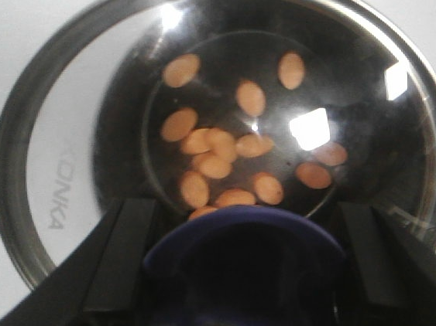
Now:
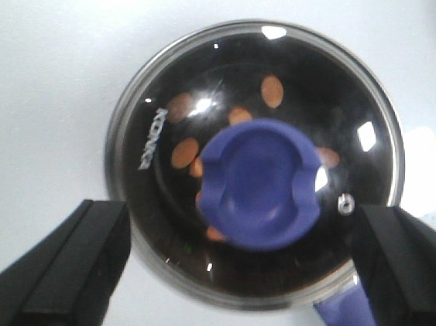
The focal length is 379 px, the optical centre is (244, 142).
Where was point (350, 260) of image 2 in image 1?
hidden
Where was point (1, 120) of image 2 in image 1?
out of view
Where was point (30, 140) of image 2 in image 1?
out of view
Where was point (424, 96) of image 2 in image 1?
out of view
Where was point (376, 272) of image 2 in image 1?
on the gripper
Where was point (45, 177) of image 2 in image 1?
out of view
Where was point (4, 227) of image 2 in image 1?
out of view
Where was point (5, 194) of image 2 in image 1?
out of view
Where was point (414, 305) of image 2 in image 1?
on the gripper
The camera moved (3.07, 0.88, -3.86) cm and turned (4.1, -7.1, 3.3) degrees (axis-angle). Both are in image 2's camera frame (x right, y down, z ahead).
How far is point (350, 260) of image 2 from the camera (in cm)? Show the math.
Same point in image 1: hidden, so can't triangulate
Estimated depth ≈ 22.3 cm
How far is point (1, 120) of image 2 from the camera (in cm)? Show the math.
Same point in image 1: out of view, so can't triangulate
Estimated depth ≈ 30.7 cm
